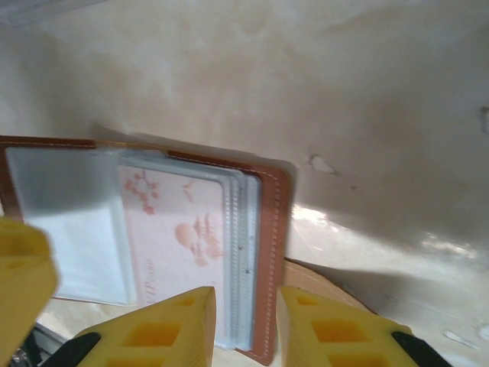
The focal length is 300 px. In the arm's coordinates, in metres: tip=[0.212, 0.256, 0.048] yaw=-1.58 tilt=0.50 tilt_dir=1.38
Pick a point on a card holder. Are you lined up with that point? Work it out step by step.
Card holder: at (273, 180)
Spot straight below the gripper: (288, 244)
Gap right in the image ≈ -0.006 m
Gap up in the image ≈ 0.028 m
Image right, in the arm's axes = (cos(yaw), sin(yaw)) = (cos(-1.58), sin(-1.58)) = (-0.009, -1.000)
Image up, in the arm's axes = (-sin(yaw), cos(yaw)) = (1.000, -0.009)
Move = gap right × image right + gap up × image up = -0.006 × (-0.009, -1.000) + 0.028 × (1.000, -0.009) = (0.028, 0.006) m
Goal = tip + move = (0.212, 0.256) + (0.028, 0.006) = (0.240, 0.262) m
Distance to move = √(0.028² + 0.006²) = 0.029 m
Lined up (within 0.02 m)? 0.029 ≥ 0.02, so no
